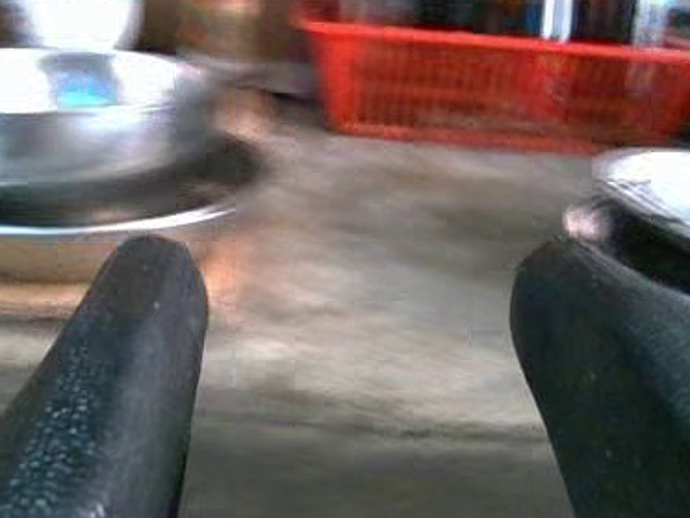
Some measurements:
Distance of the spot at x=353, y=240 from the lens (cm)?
Somewhere near 37 cm.
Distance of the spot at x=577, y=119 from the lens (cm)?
Somewhere near 56 cm.
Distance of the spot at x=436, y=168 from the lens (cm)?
Somewhere near 50 cm.
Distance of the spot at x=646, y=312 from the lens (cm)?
Somewhere near 8 cm.
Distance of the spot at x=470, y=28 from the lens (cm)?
Somewhere near 55 cm.
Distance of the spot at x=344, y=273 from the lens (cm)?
Somewhere near 33 cm.
